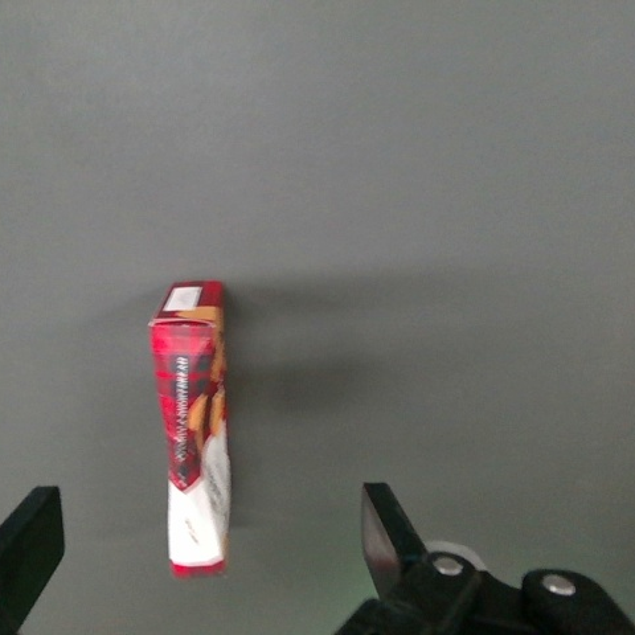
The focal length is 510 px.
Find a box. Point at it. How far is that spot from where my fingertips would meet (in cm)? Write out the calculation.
Where the fingertips would meet: pixel (207, 488), depth ≈ 16.3 cm
Box: pixel (193, 423), depth ≈ 35.0 cm
Ahead = object depth - fingertip depth = 35.0 - 16.3 = 18.7 cm
Right of the fingertips ≈ -2.3 cm
Down from the fingertips ≈ 1.6 cm
Straight-line distance = √(ahead² + right² + down²) = √(18.7² + (-2.3)² + 1.6²) = 18.9 cm
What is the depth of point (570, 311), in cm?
44.6
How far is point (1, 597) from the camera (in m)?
0.114
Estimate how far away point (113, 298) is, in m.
0.430
